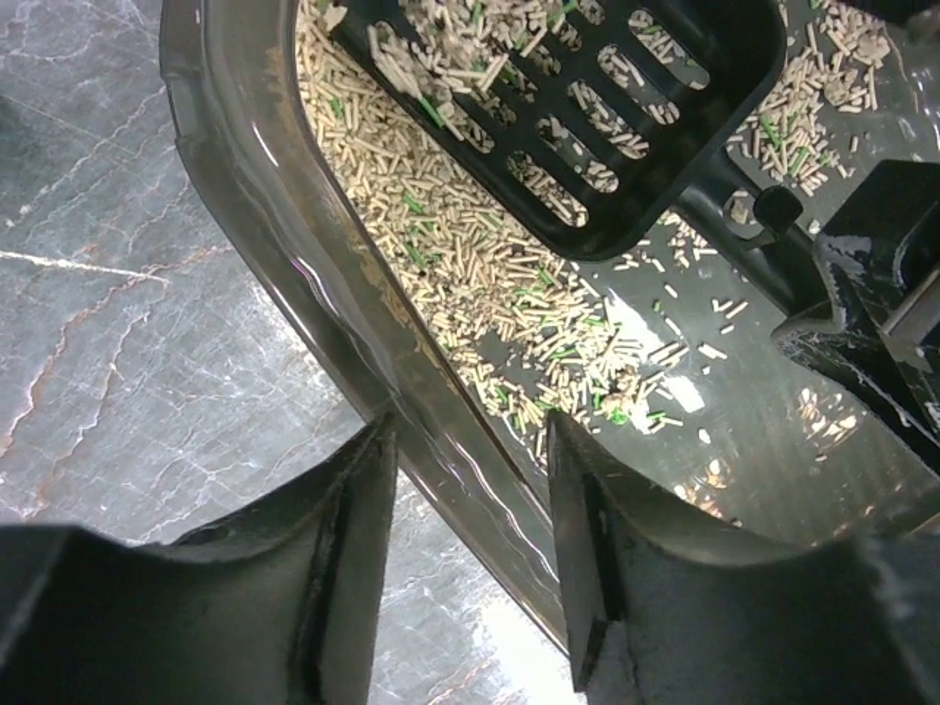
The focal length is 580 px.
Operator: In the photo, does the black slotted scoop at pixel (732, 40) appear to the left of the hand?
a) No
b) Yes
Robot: a
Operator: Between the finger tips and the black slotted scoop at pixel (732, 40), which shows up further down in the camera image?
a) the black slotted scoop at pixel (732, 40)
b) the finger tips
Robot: b
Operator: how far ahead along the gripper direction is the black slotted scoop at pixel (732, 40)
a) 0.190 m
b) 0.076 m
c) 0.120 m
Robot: c
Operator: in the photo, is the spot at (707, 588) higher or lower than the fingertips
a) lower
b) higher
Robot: a
